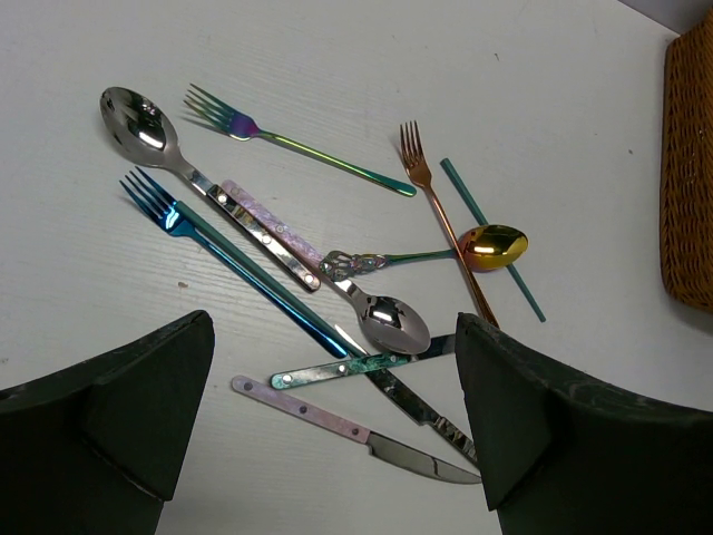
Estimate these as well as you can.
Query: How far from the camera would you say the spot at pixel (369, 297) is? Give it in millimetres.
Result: approx. 366mm
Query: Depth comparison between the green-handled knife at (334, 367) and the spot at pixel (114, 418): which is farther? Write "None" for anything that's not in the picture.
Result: the green-handled knife at (334, 367)
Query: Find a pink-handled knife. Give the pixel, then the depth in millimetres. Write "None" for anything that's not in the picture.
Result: (347, 429), 344mm
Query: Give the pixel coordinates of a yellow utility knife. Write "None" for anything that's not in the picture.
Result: None
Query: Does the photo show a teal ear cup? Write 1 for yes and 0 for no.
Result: 0
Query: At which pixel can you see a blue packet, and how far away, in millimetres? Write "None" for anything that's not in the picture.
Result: None
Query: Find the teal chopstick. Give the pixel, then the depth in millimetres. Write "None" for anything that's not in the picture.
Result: (471, 204), 424mm
